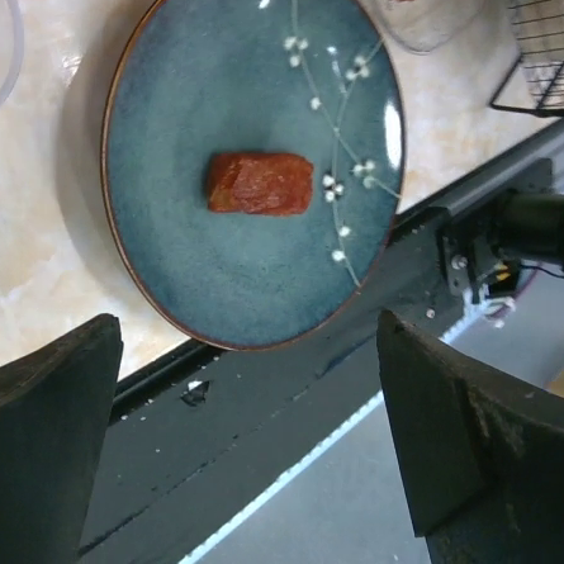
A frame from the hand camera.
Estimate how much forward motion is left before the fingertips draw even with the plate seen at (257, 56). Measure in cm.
17.5 centimetres.
